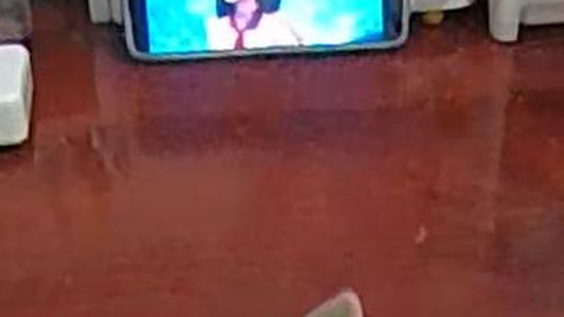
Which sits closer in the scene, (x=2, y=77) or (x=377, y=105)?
(x=2, y=77)

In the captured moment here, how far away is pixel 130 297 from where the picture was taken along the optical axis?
536 mm

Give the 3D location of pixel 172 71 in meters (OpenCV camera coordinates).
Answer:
(-0.065, -0.052, 0.670)

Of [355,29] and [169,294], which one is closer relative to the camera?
[169,294]

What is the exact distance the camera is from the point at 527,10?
0.691 metres

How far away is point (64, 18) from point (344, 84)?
183mm

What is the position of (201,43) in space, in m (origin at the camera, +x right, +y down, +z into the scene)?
(-0.047, -0.067, 0.662)

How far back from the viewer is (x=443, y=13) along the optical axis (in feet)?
2.321

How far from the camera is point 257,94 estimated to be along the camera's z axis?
68.1cm

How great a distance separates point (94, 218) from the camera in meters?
0.566

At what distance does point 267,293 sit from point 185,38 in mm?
180

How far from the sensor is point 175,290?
0.543 metres

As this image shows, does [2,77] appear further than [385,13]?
No

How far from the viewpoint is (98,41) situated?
711 millimetres

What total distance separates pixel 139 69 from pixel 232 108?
61 millimetres

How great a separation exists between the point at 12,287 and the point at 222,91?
0.213m

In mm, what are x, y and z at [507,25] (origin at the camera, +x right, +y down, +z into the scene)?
(137, -81, 681)

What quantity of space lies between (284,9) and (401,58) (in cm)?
8.2

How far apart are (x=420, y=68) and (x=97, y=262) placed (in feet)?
0.860

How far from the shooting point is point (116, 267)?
0.540 meters

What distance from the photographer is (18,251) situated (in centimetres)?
52.4
